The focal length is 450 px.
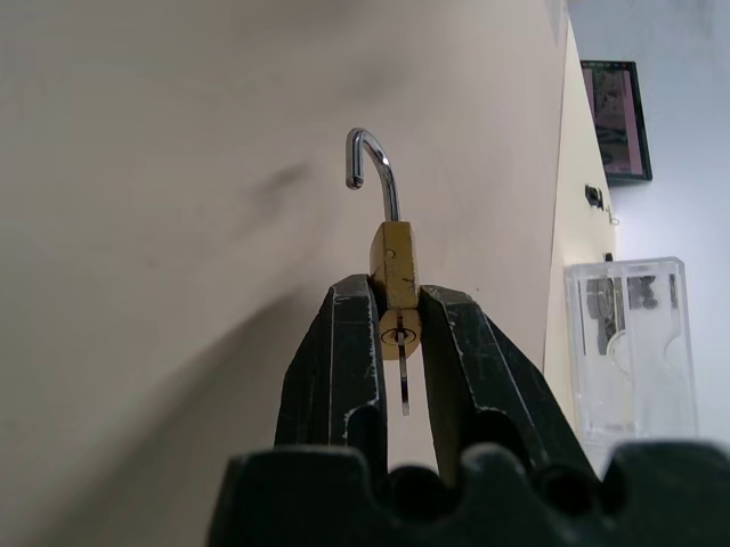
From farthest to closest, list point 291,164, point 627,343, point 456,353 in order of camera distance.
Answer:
point 627,343, point 291,164, point 456,353

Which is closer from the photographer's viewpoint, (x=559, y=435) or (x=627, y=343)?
(x=559, y=435)

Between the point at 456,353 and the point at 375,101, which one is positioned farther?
the point at 375,101

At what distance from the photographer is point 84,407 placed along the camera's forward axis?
0.070 metres

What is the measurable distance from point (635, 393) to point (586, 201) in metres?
0.242

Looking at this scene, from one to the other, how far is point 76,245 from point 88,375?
0.021 meters

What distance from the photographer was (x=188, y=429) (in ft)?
0.278

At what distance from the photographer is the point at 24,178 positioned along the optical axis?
66 mm

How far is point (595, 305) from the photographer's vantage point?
37.1 cm

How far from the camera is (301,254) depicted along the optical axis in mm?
112

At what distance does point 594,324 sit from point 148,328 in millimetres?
373

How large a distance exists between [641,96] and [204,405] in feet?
3.321

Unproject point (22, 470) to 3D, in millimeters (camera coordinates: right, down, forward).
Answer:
(-48, 28, 62)

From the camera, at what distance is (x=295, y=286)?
0.358ft

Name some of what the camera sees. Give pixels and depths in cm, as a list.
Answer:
- brass padlock (395, 286): 10.0 cm

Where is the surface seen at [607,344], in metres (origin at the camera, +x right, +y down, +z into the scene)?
(0.199, 0.059, 0.367)

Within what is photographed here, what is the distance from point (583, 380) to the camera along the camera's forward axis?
0.374m

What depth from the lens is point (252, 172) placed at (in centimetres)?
10.4
